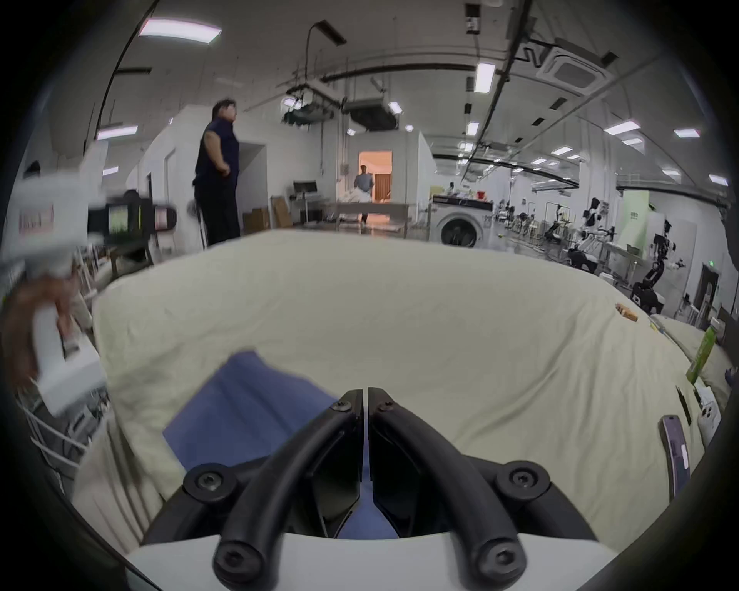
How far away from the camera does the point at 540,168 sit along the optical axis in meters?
5.777

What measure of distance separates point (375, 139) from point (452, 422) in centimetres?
768.8

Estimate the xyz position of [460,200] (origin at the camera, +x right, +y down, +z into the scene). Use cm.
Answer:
(83.9, -88.3, 179.4)

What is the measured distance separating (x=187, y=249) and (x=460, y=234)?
4.670 m

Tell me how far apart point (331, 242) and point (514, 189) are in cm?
877.5

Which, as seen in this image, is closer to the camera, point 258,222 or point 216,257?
point 216,257

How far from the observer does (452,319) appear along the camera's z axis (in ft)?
1.246

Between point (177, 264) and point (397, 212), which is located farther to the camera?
point (397, 212)

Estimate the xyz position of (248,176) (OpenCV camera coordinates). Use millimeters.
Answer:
(-3328, -3279, 4802)

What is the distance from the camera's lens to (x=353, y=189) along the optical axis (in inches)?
90.94

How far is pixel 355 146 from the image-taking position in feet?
20.261

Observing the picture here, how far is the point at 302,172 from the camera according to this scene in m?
5.781

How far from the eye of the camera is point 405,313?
39.9 cm

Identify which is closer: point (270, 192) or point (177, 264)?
point (177, 264)

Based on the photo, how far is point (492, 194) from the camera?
6899 millimetres

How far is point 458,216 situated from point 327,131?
6.134 metres

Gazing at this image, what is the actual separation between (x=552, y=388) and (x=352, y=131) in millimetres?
8151

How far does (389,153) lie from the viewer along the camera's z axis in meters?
6.219

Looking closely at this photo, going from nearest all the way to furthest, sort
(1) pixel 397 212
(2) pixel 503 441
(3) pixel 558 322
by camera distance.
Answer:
(2) pixel 503 441 < (3) pixel 558 322 < (1) pixel 397 212

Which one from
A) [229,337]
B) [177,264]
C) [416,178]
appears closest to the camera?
[229,337]

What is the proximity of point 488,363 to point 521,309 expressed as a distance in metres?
0.227

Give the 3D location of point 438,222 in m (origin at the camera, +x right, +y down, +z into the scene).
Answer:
(0.655, -0.701, 1.949)

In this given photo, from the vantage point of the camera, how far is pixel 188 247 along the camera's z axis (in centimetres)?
326.4
